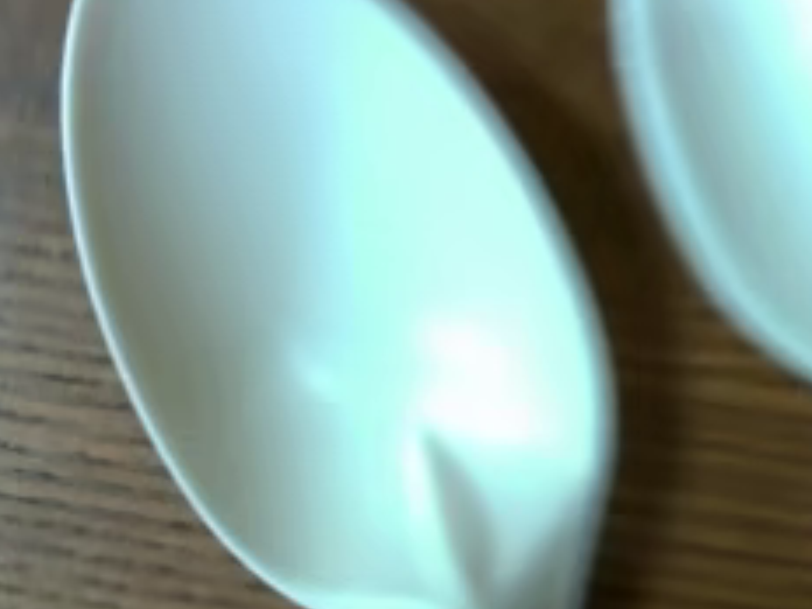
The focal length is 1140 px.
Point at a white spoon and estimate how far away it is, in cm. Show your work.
Position in the image: (323, 250)
Endpoints: (274, 585), (610, 428)
Size in pixels = √((610 - 274)² + (585 - 428)²) = 371 px
Actual size ≈ 3.1 cm
Distance from the camera = focal length · actual size / size in pixels = 1140 · 3.1 / 371 = 9.5 cm
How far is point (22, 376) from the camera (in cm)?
10.3
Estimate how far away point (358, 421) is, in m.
0.094
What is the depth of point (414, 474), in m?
0.095
